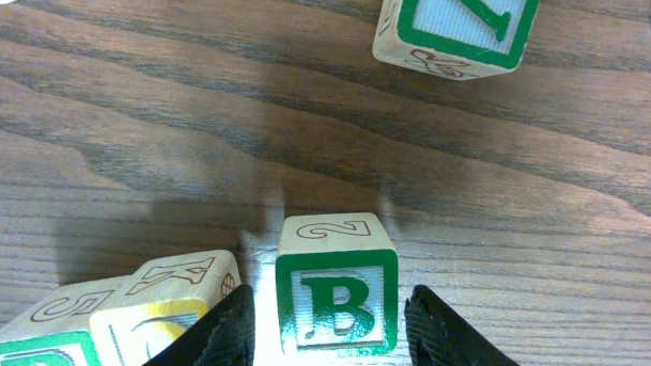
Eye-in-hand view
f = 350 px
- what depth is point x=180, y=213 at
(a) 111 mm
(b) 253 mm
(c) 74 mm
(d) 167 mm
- a
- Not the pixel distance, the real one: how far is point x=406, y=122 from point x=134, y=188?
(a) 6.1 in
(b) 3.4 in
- b
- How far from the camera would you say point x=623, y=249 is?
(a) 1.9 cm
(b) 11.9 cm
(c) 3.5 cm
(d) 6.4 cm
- b
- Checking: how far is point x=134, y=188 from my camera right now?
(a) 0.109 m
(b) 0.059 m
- a
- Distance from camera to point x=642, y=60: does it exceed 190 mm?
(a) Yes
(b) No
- b
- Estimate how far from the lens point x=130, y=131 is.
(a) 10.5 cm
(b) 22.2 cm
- a
